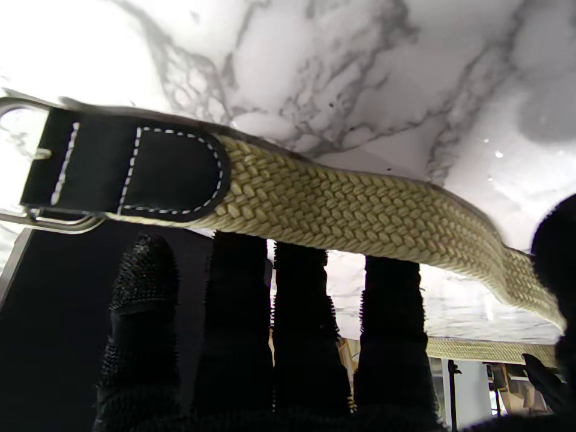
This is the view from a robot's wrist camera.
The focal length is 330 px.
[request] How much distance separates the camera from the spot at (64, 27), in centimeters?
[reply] 8.6 cm
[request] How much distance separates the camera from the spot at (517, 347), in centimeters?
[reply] 53.9 cm
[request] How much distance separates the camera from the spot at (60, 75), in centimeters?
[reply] 10.1 cm
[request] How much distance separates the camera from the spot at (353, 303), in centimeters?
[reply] 35.7 cm
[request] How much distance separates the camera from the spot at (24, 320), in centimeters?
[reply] 14.3 cm
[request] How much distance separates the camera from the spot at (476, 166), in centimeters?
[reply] 11.9 cm
